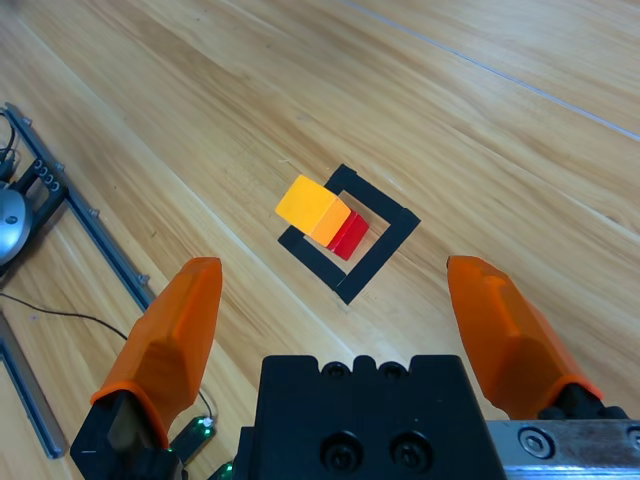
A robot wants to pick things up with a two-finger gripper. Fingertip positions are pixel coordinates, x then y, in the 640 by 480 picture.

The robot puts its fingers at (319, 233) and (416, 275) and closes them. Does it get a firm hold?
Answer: No

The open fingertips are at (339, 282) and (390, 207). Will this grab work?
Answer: No

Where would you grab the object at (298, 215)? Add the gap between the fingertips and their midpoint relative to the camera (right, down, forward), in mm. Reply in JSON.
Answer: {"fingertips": [[297, 240], [337, 189]], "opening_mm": 56, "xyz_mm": [-2, -28, 338]}

